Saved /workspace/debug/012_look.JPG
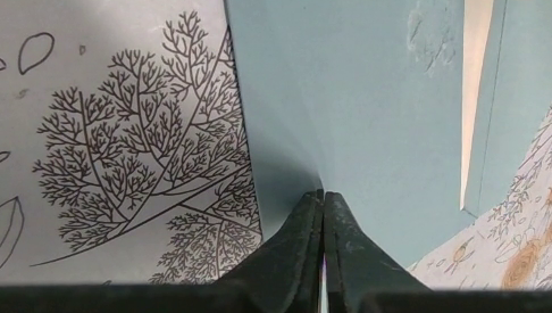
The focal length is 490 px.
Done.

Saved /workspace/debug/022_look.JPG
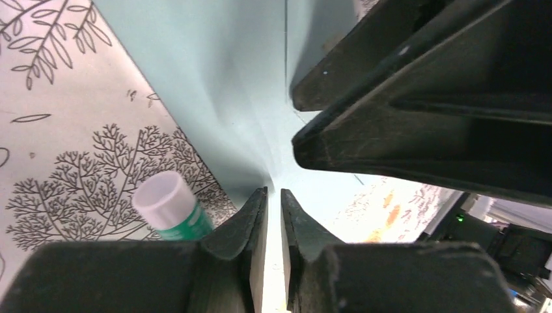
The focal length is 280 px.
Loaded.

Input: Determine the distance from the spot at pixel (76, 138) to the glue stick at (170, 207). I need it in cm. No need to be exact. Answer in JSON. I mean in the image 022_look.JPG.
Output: {"value_cm": 4}
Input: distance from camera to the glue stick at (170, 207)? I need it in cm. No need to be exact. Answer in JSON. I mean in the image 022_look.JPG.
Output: {"value_cm": 10}
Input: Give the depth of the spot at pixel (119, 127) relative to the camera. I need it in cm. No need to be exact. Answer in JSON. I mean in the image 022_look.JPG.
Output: {"value_cm": 10}
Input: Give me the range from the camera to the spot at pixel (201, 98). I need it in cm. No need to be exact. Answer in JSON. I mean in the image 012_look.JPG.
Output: {"value_cm": 12}
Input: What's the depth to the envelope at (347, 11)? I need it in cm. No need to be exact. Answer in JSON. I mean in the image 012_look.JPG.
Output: {"value_cm": 13}
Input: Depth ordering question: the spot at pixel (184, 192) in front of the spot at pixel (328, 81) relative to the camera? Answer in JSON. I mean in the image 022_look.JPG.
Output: {"value": true}
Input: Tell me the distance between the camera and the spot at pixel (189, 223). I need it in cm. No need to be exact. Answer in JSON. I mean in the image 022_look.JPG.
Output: {"value_cm": 11}
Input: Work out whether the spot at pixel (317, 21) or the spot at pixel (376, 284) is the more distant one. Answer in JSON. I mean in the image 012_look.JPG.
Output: {"value": "spot at pixel (317, 21)"}
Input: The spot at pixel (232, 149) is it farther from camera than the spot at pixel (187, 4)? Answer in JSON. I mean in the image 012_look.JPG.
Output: {"value": true}
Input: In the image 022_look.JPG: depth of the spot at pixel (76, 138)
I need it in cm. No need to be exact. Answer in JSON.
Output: {"value_cm": 9}
